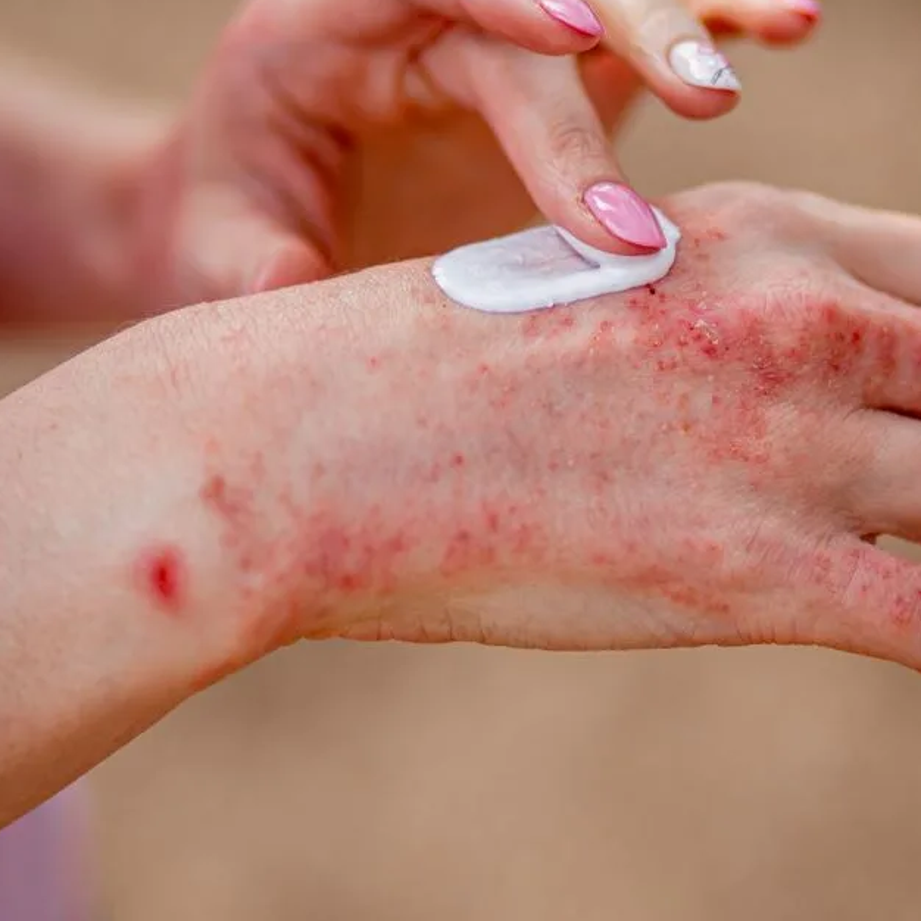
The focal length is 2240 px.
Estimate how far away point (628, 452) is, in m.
0.350
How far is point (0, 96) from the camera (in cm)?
49.0
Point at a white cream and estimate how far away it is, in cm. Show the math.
Location: (546, 271)
Endpoints: (434, 277), (673, 259)
Size in the image = sqrt((673 - 434)^2 + (277 - 259)^2) = 240 px
Actual size: about 3.9 cm
Depth = focal length * actual size / size in the image = 2240 * 3.9 / 240 = 36.4 cm
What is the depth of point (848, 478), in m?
0.357
